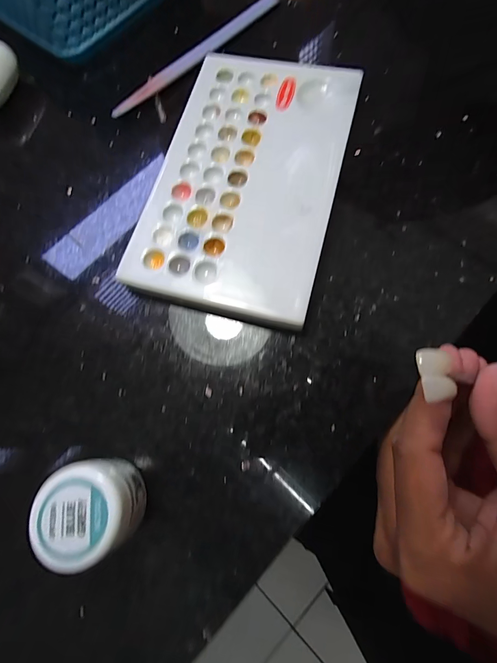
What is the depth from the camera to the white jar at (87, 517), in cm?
12.5
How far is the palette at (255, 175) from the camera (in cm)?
17.2
